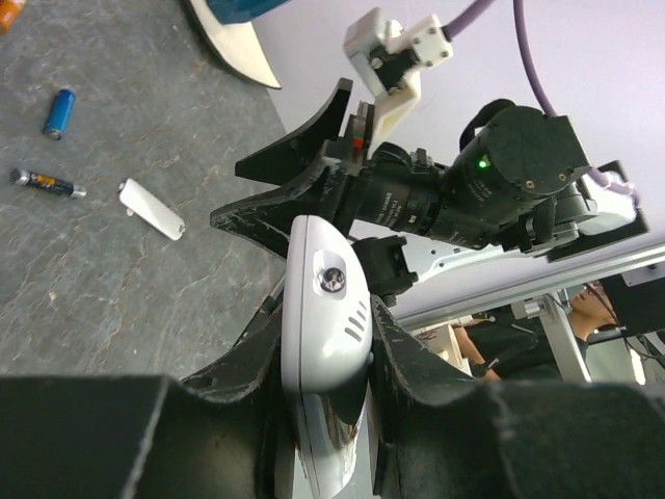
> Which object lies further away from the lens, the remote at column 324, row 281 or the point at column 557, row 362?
point at column 557, row 362
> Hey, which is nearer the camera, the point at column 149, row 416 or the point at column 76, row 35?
point at column 149, row 416
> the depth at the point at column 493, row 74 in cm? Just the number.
68.9
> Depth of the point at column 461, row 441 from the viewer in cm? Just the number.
4.1
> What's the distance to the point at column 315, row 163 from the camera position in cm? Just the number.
24.9
